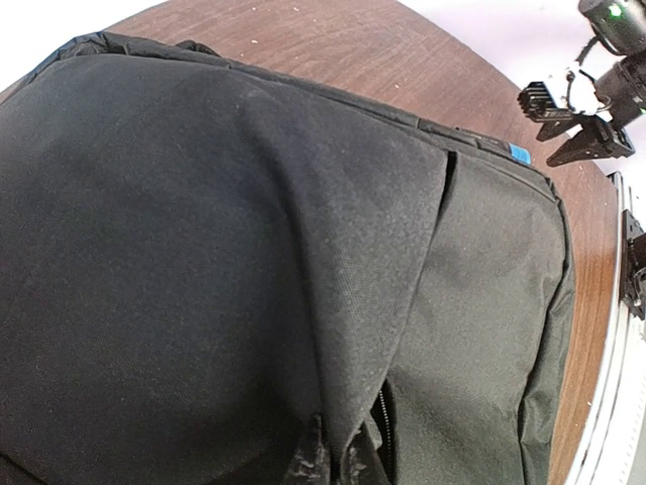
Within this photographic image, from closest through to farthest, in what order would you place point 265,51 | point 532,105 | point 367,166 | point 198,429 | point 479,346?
point 198,429
point 367,166
point 479,346
point 532,105
point 265,51

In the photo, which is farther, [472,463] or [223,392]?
[472,463]

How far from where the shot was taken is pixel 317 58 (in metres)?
0.342

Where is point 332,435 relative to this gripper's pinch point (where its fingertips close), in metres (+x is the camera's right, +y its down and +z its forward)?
(-0.001, -0.006, -0.014)

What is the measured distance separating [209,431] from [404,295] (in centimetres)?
7.5

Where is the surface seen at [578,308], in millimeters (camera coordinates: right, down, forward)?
(278, 63, 309)

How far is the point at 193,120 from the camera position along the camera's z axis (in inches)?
4.85

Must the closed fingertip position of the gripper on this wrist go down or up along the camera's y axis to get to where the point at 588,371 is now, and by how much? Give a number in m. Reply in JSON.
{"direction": "down", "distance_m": 0.075}

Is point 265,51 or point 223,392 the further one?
point 265,51

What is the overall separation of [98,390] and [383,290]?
9.8 centimetres

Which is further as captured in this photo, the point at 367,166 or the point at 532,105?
the point at 532,105

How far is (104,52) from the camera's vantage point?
0.183 meters

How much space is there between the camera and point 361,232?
4.00 inches

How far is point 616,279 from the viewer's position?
1.165 feet

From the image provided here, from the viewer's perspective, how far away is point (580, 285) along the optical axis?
1.063ft

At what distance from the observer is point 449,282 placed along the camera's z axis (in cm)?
16.6

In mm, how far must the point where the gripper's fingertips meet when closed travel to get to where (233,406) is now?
33

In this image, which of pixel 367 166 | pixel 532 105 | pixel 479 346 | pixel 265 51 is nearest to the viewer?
pixel 367 166

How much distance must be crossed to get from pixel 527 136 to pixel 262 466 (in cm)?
48.9

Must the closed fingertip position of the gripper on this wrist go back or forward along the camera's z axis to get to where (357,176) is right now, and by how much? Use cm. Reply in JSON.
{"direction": "forward", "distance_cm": 2.1}

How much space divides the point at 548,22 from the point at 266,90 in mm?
552

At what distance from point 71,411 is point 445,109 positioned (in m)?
0.426

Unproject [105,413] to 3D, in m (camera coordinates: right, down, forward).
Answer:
(-0.074, 0.053, 0.086)

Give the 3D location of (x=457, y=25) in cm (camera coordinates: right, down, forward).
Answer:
(21.7, -38.9, 46.7)

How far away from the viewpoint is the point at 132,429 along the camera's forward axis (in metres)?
0.087

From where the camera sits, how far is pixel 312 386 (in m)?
0.101

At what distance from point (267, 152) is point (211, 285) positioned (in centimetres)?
5.1
